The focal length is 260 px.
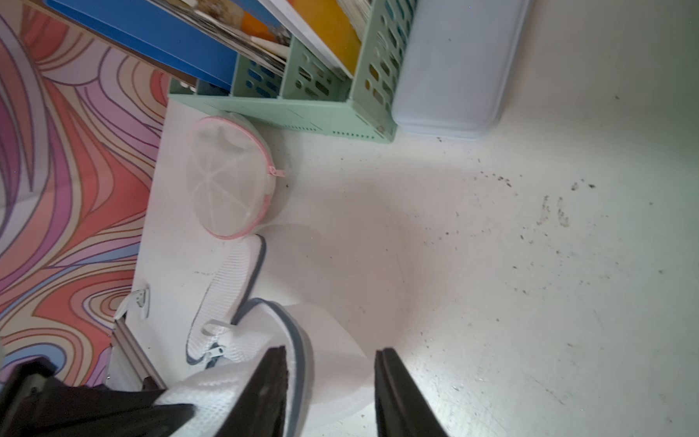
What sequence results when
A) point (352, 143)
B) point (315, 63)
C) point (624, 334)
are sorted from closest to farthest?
point (624, 334)
point (315, 63)
point (352, 143)

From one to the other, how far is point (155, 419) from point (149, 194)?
23.77 inches

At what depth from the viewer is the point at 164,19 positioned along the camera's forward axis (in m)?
0.241

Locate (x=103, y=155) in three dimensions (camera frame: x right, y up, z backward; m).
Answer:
(-0.524, 0.126, -0.526)

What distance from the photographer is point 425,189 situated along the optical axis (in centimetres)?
26.3

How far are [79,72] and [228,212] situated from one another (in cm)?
45.4

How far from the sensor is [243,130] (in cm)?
32.7

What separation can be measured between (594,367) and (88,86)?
81.9cm

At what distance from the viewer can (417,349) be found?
0.845 ft

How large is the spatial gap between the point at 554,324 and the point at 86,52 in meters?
0.802

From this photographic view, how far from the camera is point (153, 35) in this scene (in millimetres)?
240

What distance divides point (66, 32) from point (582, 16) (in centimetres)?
75.4

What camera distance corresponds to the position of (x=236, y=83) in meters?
0.296

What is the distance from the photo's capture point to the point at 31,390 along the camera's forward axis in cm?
15.6

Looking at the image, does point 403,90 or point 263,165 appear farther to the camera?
point 263,165

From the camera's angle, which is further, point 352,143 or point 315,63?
point 352,143

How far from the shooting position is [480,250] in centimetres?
23.6

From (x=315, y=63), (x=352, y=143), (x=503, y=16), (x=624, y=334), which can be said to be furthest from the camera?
(x=352, y=143)

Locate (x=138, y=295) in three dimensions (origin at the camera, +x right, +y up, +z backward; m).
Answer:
(-0.445, -0.151, -0.530)

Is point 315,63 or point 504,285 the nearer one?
point 504,285

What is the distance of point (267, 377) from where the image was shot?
0.253 feet

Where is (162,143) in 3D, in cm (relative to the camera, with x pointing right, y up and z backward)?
(-41.5, 15.7, -55.8)

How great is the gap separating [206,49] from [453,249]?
1.053 ft
